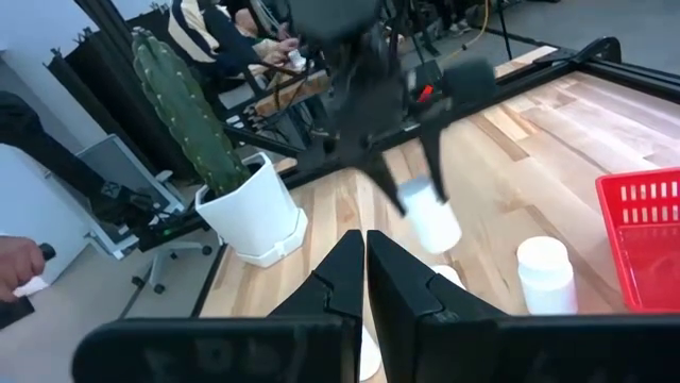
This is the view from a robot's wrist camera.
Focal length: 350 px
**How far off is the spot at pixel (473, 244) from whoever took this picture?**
About 408 mm from the camera.

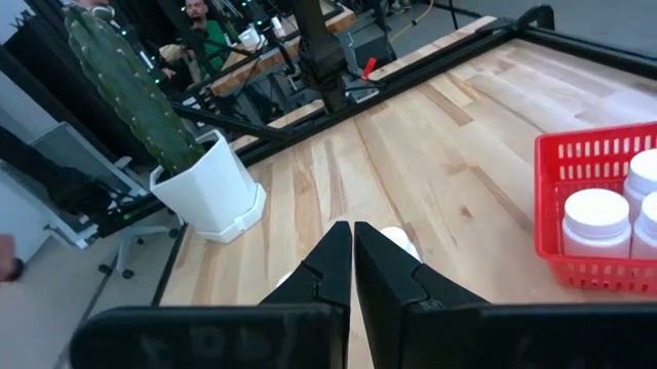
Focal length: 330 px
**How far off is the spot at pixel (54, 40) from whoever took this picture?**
About 2884 mm from the camera.

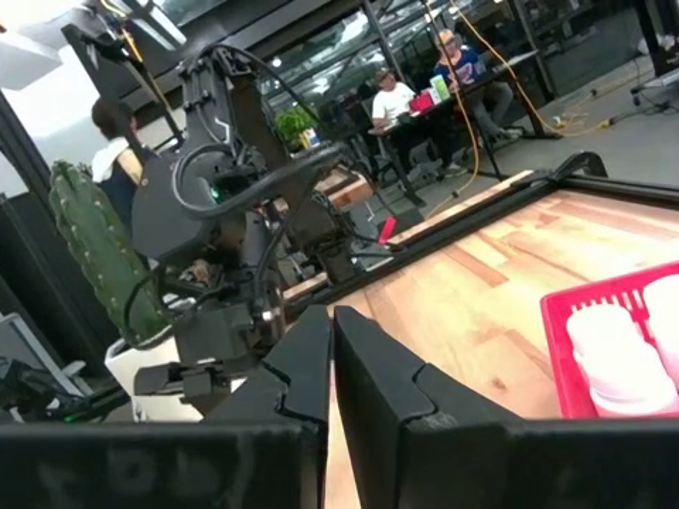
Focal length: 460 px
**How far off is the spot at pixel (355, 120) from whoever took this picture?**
About 4481 mm from the camera.

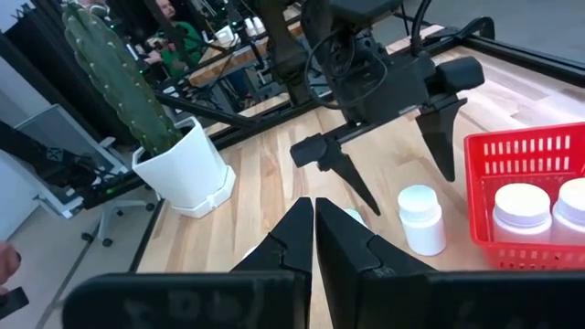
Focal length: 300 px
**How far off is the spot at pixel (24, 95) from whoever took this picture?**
About 3419 mm from the camera.

